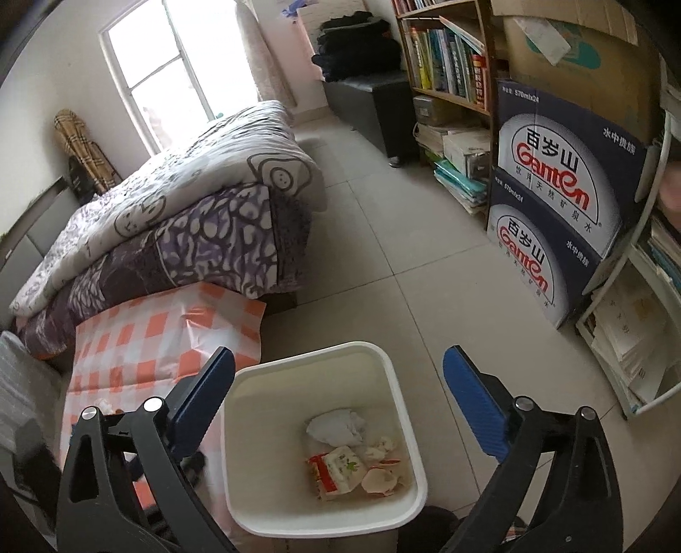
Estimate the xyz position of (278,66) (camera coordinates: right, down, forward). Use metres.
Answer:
(-0.520, -1.786, 1.625)

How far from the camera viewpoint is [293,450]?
397mm

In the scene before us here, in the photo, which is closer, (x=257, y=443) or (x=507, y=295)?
(x=257, y=443)

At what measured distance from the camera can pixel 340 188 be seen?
1.086 meters

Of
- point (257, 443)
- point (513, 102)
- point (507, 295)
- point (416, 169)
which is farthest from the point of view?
point (416, 169)

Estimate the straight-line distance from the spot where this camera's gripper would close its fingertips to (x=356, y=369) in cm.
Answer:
22.3

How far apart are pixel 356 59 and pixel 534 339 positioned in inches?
61.71

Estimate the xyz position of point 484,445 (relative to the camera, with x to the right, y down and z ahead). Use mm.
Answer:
(49, 56, 66)

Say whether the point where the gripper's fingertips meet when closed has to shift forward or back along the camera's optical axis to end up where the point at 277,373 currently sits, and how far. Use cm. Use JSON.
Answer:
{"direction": "forward", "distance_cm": 19.2}

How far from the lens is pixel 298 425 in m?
0.447

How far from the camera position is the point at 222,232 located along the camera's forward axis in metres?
0.466

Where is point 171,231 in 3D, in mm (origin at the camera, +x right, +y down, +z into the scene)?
(-365, -103, 476)

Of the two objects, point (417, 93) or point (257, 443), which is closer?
point (257, 443)

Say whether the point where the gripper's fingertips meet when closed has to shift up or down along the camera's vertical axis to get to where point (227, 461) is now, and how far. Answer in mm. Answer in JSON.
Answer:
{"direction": "down", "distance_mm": 183}

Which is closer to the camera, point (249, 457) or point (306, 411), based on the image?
point (249, 457)

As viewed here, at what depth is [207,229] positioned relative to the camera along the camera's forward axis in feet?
1.539

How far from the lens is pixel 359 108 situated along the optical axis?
3.565 feet

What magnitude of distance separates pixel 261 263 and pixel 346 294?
276 millimetres

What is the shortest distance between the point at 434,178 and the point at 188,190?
2.916ft

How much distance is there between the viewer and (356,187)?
1.058 metres

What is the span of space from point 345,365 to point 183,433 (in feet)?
0.904

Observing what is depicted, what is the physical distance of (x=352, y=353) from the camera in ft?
1.023

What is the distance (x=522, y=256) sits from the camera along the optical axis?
546 mm

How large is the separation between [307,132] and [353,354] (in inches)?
78.75

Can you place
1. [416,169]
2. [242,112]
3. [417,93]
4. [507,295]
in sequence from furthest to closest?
[242,112] > [416,169] > [417,93] > [507,295]

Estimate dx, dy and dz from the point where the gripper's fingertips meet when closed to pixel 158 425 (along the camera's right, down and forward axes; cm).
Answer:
(-5.7, 0.8, -7.3)

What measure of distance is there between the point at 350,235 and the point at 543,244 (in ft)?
1.933
